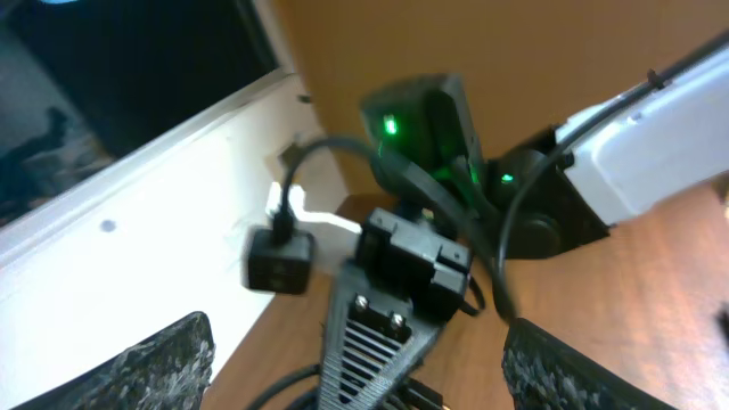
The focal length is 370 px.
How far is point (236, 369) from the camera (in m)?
0.675
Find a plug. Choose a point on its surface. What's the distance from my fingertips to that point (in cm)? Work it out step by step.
Where the fingertips would meet: pixel (361, 336), depth ≈ 9.5 cm
Plug: pixel (279, 261), depth ≈ 22.1 cm
Forward = object depth − fingertip depth = 22.1 − 9.5 = 12.6 cm
Right of the fingertips ≈ -5.0 cm
Down from the fingertips ≈ -0.1 cm
Straight-line distance = √(forward² + right² + down²) = √(12.6² + (-5.0)² + (-0.1)²) = 13.6 cm
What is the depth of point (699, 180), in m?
0.199
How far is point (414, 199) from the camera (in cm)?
25.3
